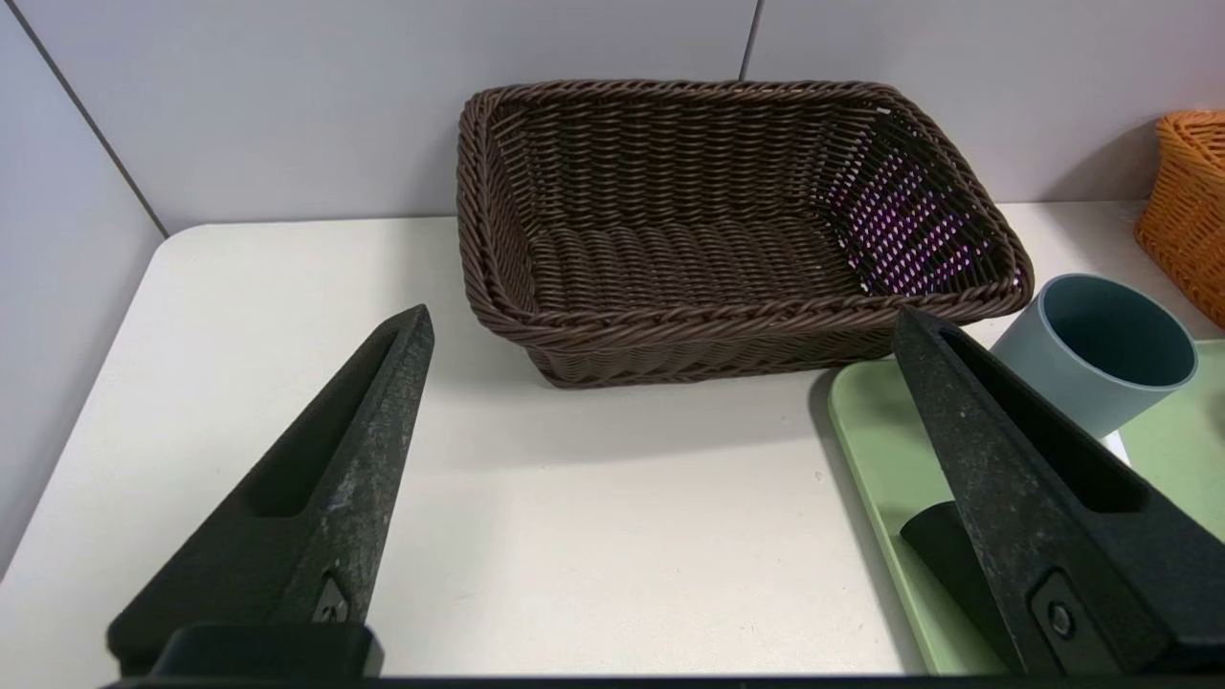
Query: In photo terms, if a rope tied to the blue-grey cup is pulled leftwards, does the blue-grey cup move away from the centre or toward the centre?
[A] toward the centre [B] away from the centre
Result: [A] toward the centre
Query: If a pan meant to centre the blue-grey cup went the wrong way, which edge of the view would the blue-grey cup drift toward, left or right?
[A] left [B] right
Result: [B] right
